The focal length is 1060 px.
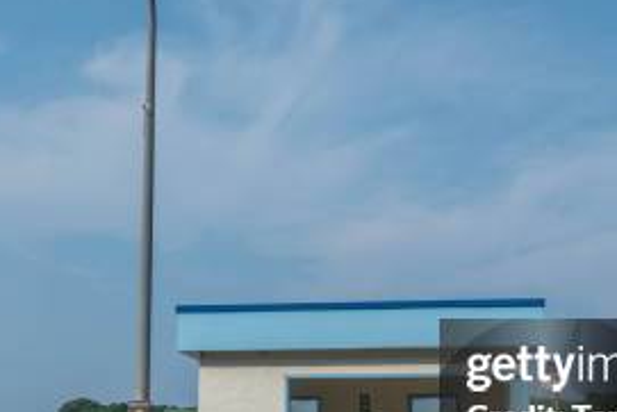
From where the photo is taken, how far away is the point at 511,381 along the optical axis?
14584 millimetres

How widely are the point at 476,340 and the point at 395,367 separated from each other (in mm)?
1189

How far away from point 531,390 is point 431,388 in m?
3.00

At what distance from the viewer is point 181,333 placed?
1470 cm

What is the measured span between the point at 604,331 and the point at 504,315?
2.48 metres

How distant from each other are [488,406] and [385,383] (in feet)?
7.98

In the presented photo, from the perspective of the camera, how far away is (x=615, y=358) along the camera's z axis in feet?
52.1

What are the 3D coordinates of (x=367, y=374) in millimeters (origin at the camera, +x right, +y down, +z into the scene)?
(824, 2352, 14722)

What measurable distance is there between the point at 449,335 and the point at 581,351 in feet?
8.00

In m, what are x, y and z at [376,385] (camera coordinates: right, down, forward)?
(1.14, 3.02, 17.74)

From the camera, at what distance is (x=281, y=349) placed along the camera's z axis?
1468 centimetres

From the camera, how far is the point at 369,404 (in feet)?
58.4

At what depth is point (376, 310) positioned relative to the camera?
1454cm

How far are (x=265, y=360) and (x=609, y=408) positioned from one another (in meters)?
5.70

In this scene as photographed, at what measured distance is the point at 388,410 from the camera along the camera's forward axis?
58.3 feet

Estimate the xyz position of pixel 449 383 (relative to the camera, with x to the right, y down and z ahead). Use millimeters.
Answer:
(2113, 2669, 15848)

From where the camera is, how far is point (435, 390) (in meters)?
17.4

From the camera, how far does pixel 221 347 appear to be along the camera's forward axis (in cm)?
1469
